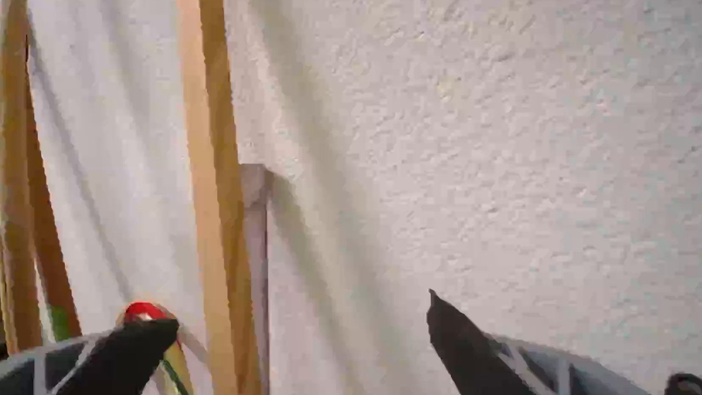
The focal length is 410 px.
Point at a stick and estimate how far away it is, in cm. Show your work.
Position in the image: (201, 27)
Edge pixels: (197, 238), (243, 234)
Size in the image = sqrt((243 - 197)**2 + (238 - 234)**2) = 46 px
True size ~ 2.5 cm
Distance = focal length * true size / size in the image = 410 * 2.5 / 46 = 22.3 cm
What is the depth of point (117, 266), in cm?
49.5
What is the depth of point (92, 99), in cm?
41.6
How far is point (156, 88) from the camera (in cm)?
33.7
